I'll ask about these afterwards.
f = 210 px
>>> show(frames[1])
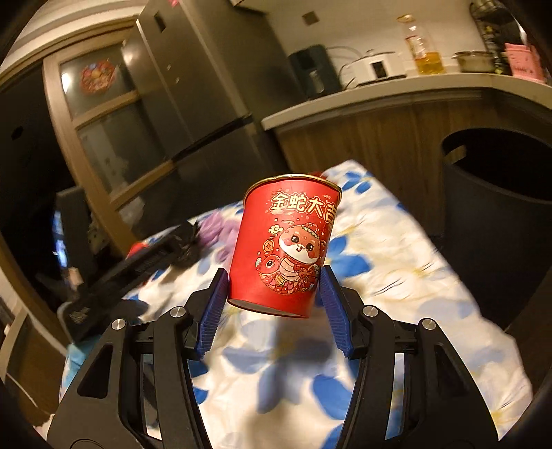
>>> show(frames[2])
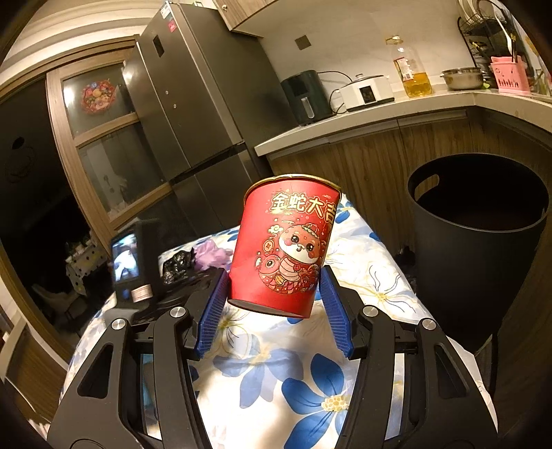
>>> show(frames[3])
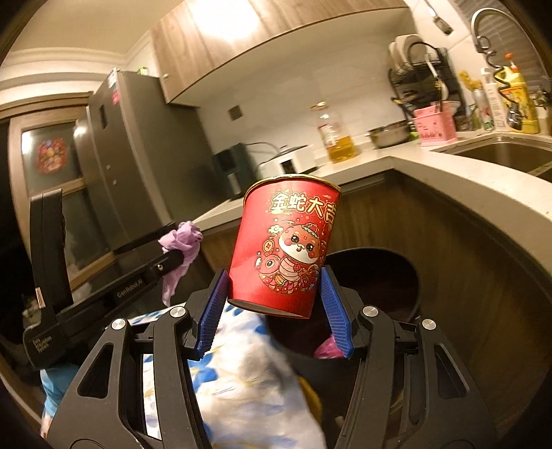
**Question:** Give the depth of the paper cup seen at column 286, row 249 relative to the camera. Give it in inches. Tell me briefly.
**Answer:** About 4.4 inches.

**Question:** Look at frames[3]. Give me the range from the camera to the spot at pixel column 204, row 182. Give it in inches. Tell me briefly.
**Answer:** Close to 49.6 inches.

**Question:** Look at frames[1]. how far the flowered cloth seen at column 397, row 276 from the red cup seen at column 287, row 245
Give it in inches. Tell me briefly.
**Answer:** About 5.5 inches, straight-line.

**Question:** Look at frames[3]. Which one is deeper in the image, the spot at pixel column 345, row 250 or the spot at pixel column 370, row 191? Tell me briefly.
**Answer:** Probably the spot at pixel column 370, row 191.

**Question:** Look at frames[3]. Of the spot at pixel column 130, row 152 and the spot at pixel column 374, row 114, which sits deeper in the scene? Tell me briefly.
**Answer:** Looks like the spot at pixel column 374, row 114.

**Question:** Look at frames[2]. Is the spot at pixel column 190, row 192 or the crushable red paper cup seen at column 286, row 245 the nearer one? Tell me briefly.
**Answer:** The closer one is the crushable red paper cup seen at column 286, row 245.

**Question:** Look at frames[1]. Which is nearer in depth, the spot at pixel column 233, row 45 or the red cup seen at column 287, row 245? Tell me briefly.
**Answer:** The red cup seen at column 287, row 245, by the look of it.

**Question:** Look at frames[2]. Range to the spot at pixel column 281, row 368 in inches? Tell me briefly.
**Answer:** Depth: 6.8 inches.

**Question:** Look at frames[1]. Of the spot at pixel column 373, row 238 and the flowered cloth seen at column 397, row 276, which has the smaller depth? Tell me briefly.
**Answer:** The flowered cloth seen at column 397, row 276, by the look of it.

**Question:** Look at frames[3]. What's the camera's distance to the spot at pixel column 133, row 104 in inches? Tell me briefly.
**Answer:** It's about 31.2 inches away.

